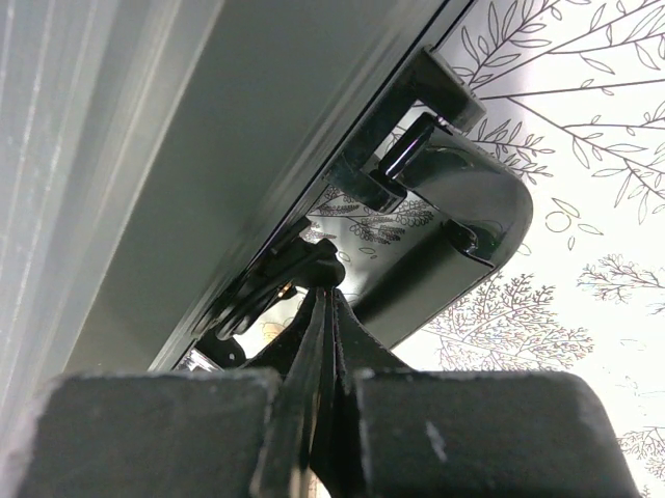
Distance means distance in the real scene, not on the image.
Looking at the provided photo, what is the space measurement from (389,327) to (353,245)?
3.4 centimetres

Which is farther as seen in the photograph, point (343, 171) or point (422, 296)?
point (422, 296)

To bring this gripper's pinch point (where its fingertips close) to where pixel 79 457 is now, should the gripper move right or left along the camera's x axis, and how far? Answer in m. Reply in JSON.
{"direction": "left", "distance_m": 0.017}

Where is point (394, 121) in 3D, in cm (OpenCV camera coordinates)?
(1.4, -2.9, 9.1)

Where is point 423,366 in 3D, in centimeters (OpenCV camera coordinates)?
(3.9, 4.9, 17.2)

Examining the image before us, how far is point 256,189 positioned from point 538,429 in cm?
6.4

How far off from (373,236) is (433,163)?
5.9cm

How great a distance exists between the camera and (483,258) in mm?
117

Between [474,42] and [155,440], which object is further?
[474,42]

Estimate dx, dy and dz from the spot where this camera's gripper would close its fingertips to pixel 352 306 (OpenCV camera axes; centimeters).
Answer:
(1.1, 0.4, 0.8)

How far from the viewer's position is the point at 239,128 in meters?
0.07

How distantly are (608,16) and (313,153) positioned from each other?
3.48 inches

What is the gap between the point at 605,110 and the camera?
11.2 centimetres

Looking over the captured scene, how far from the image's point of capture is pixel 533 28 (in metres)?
0.11

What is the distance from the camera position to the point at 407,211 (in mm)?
145

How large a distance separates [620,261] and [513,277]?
0.03 metres

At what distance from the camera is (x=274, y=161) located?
77 mm

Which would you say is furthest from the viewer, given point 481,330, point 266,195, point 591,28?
point 481,330

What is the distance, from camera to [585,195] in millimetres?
123

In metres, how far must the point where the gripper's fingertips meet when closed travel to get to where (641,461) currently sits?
0.14

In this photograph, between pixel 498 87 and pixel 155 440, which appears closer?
pixel 155 440

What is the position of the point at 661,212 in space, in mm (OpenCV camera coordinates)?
(97, -11, 118)

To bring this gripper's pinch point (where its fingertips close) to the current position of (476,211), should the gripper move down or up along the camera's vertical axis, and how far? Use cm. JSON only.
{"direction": "up", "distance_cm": 2.8}

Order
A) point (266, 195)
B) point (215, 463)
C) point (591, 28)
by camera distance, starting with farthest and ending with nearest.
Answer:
point (591, 28), point (266, 195), point (215, 463)

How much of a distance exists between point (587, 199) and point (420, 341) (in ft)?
0.26

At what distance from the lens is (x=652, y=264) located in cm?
12.5

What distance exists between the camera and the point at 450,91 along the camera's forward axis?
3.49 inches
